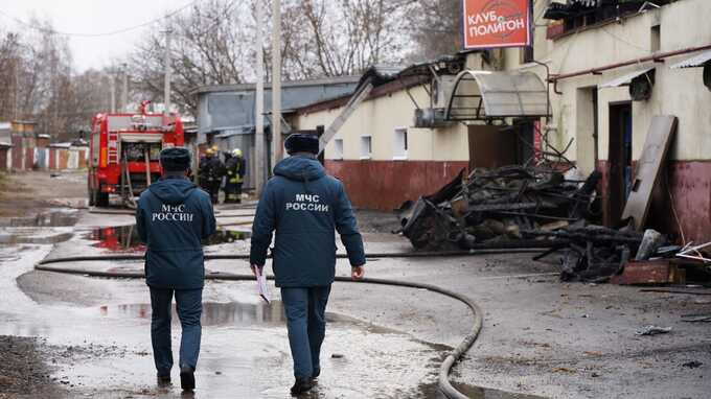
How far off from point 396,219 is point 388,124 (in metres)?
4.78

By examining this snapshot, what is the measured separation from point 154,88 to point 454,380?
202 feet

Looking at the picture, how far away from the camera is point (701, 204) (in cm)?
1409

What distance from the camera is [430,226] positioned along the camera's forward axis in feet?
56.0

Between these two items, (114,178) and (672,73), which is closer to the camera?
(672,73)

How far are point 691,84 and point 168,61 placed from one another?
1451 inches

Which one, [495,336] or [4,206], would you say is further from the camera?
[4,206]

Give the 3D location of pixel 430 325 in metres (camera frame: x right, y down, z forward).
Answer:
(0.71, 1.19, 10.51)

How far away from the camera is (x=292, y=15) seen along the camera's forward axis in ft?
191

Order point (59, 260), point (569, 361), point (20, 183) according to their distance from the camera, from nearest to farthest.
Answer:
1. point (569, 361)
2. point (59, 260)
3. point (20, 183)

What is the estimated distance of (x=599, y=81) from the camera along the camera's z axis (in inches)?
700

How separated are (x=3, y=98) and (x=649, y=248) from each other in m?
48.1

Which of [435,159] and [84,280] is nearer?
[84,280]

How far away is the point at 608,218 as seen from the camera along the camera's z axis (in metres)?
17.6

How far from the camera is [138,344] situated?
30.6ft

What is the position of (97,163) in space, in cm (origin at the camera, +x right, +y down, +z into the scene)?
(-758, -106, 3275)

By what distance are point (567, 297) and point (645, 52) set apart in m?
5.46

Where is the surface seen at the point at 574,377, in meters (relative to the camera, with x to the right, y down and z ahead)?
(1.53, 1.25, 7.79)

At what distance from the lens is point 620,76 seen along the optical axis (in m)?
16.8

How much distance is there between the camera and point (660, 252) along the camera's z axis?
42.7 ft

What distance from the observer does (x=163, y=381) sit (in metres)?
7.70

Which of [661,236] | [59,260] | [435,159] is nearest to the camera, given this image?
[661,236]

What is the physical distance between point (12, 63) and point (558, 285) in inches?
1843
